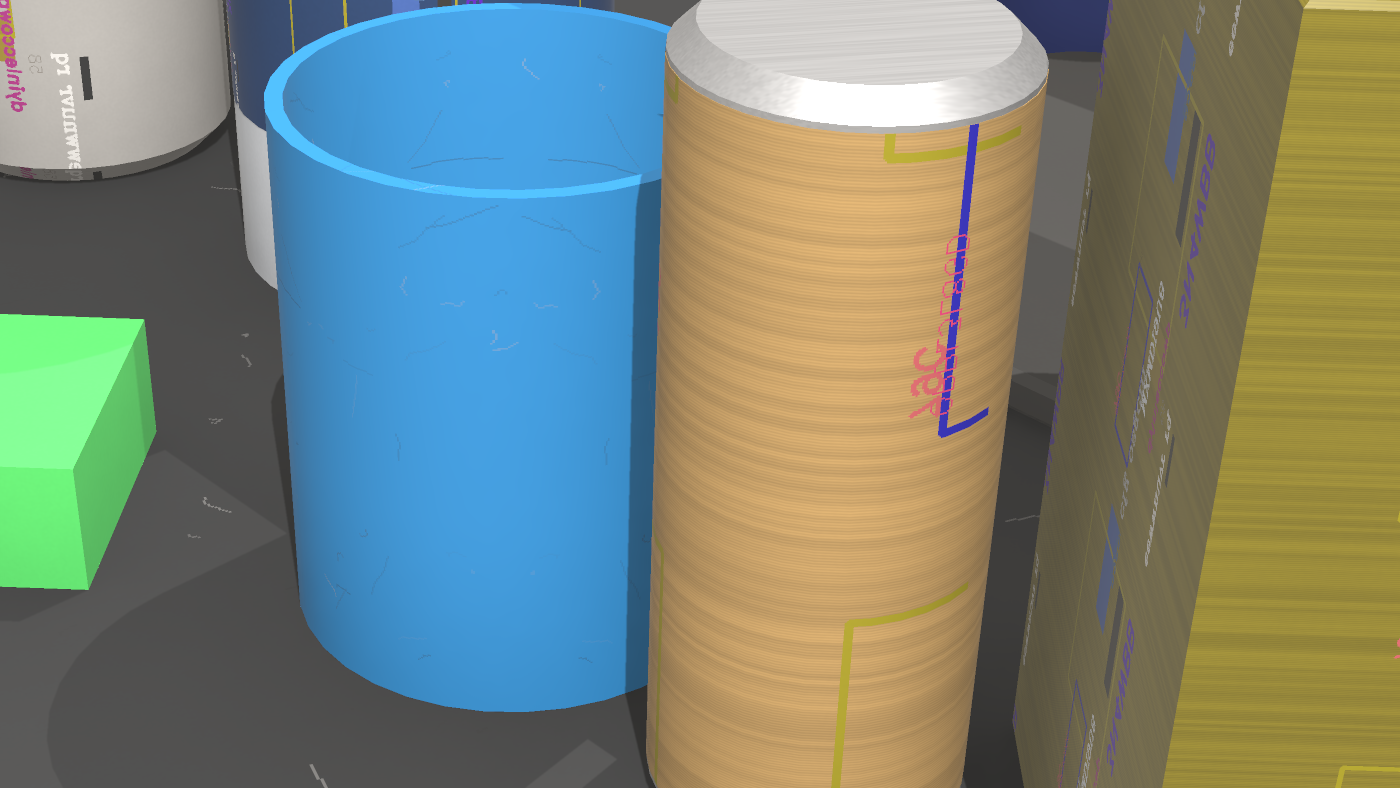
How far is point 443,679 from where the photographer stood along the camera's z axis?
0.384 metres

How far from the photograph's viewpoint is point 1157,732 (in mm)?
273

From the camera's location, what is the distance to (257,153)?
1.646ft

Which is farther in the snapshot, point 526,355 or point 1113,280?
point 526,355

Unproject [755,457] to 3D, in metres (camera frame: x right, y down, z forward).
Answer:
(0.008, 0.009, 0.315)

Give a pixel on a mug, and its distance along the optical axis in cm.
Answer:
(473, 346), 34.9 cm

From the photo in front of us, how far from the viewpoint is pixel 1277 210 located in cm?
23.0

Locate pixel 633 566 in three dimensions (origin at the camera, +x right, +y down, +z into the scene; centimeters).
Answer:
(-1.1, 2.9, 37.9)

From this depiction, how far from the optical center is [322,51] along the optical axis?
1.263ft

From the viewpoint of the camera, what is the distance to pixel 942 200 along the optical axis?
0.294m

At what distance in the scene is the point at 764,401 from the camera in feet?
1.017

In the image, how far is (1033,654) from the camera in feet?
1.206

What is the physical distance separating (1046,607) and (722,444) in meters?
0.070

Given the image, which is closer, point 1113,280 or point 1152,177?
point 1152,177

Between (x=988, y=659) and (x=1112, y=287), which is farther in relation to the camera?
(x=988, y=659)

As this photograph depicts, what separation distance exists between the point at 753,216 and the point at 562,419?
2.86 inches

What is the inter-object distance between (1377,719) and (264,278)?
0.320 metres

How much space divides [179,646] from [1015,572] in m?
0.157
